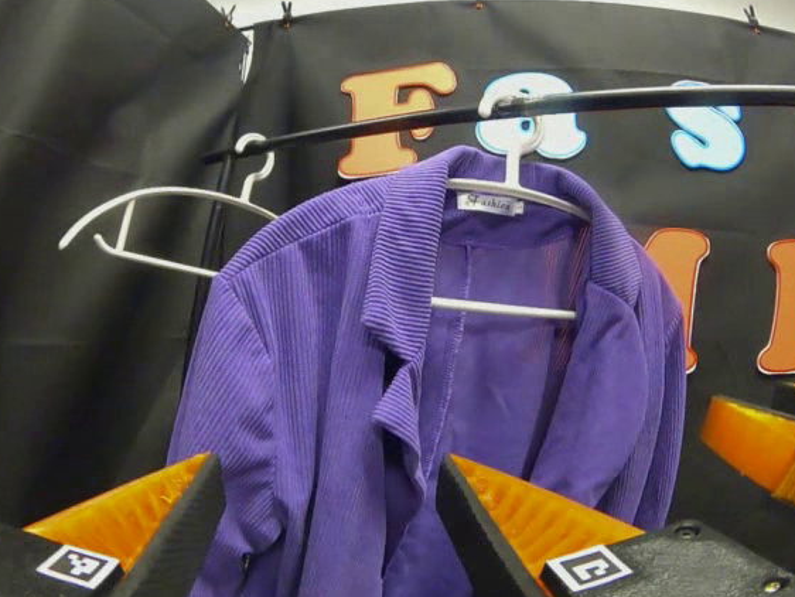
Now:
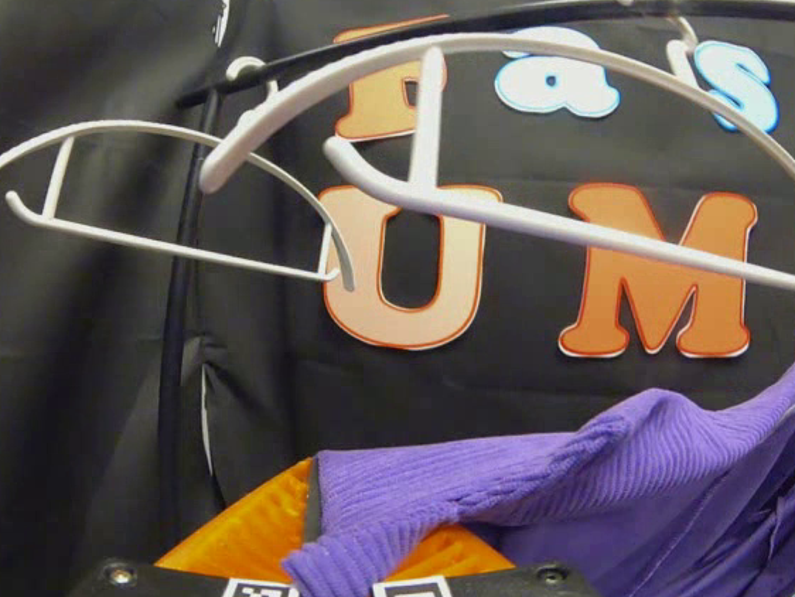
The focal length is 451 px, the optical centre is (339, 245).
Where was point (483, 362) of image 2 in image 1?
hidden
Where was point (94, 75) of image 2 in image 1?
[138, 115]
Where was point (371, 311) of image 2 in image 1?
hidden
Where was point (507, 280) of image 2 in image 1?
hidden
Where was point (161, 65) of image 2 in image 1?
[196, 103]
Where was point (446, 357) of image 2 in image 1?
hidden
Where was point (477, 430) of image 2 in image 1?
hidden
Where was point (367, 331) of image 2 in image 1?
hidden
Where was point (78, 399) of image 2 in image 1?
[116, 381]
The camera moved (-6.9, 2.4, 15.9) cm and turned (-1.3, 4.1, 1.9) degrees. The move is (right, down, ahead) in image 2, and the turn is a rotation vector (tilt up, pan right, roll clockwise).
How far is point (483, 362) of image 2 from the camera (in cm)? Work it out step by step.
In image 1: hidden, so can't triangulate
Depth ≈ 66.6 cm
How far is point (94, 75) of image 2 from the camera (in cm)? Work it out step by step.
In image 1: (138, 115)
Lens distortion: too large to triangulate
Depth ≈ 66.1 cm
